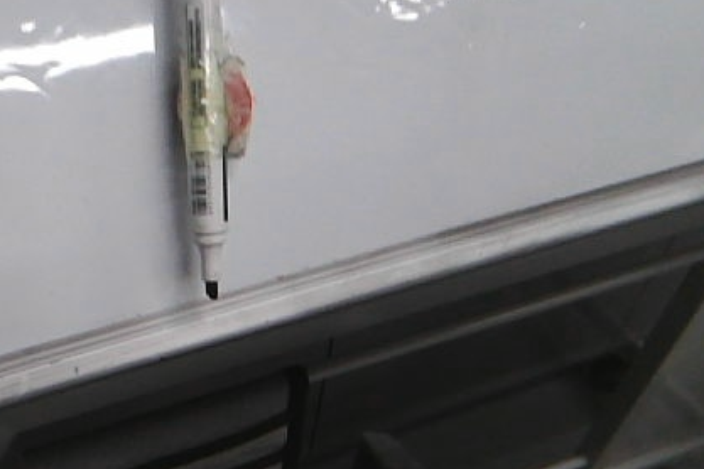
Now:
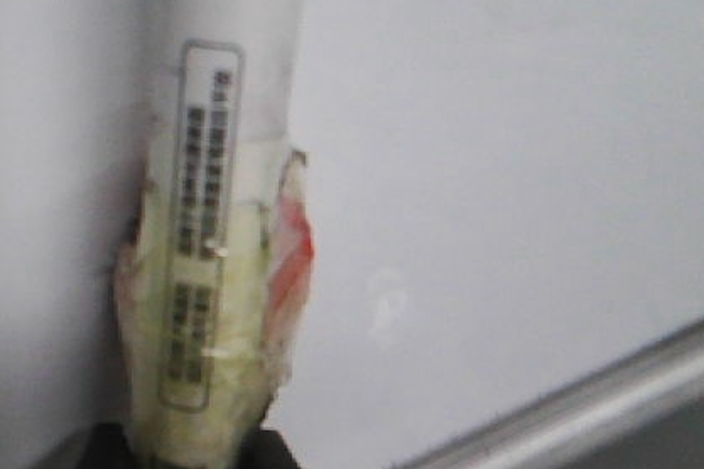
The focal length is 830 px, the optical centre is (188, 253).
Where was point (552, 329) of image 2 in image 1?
[379, 211]
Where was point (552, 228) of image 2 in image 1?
[374, 157]
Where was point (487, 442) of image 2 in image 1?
[351, 267]
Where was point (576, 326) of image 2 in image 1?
[391, 212]
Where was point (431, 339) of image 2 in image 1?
[321, 200]
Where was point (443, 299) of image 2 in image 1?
[326, 180]
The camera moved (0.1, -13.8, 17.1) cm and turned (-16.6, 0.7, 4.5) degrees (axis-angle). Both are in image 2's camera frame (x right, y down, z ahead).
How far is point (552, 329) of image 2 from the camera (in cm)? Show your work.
In image 1: (379, 211)
Lens distortion: small
Corrected for the turn = (379, 211) rotated by (16.6, -0.7, -4.5) degrees = (366, -56)
Disparity in y = -56 - 329 = -385 px
Pixels from centre = -56 - 253 = -309 px
Depth = (focal length · move down - pixels from centre · move ahead) / disparity = (830 · (-13.8) - (-309) · 17.1) / (-385) = (-11454 - (-5283.9)) / (-385) = -6170.1 / (-385) = 16.0 cm
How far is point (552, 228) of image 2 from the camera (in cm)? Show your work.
In image 1: (374, 157)
Lens distortion: small
Corrected for the turn = (374, 157) rotated by (16.6, -0.7, -4.5) degrees = (360, -118)
Disparity in y = -118 - 228 = -346 px
Pixels from centre = -118 - 253 = -371 px
Depth = (focal length · move down - pixels from centre · move ahead) / disparity = (830 · (-13.8) - (-371) · 17.1) / (-346) = (-11454 - (-6344.1)) / (-346) = -5109.9 / (-346) = 14.8 cm
